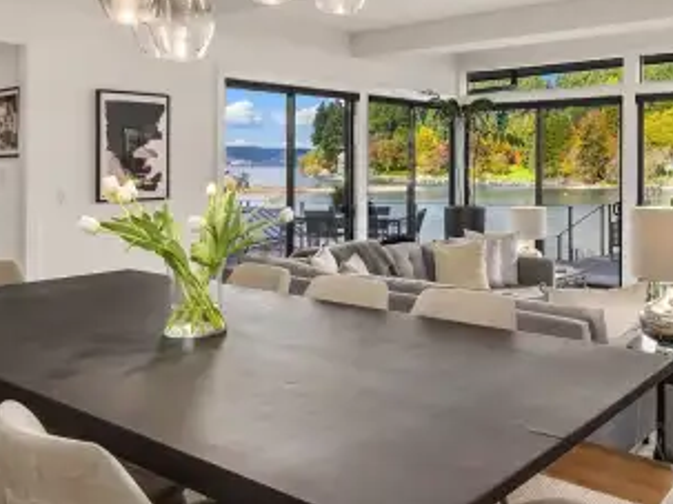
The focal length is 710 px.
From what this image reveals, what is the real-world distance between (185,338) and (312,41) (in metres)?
5.72

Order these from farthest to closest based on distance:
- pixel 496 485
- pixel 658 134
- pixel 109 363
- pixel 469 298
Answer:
pixel 658 134 → pixel 469 298 → pixel 109 363 → pixel 496 485

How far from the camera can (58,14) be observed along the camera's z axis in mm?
5691

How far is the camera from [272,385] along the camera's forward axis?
1.74 meters

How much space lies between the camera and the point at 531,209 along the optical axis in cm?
701

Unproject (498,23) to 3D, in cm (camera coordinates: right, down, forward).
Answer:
(152, -215, 638)

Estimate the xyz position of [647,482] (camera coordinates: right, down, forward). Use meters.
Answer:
(1.21, 0.90, 2.67)

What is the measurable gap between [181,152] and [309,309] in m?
4.27

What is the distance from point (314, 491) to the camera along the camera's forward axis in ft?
3.79

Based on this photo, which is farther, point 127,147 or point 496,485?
point 127,147

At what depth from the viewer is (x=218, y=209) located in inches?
93.8

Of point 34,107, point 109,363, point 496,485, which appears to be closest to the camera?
point 496,485

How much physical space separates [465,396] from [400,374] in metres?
0.24

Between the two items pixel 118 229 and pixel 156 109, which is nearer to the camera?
pixel 118 229

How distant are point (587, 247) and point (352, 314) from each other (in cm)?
642

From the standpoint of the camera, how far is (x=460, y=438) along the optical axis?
4.36 feet

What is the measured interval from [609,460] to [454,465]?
6.49 feet

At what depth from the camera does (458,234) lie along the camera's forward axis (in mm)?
8017

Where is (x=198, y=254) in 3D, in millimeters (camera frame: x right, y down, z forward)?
(-400, 1, 2260)

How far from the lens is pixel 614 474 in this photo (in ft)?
9.09

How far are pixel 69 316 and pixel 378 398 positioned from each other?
4.74 feet

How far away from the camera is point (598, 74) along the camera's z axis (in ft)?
24.8

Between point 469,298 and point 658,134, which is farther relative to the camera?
point 658,134
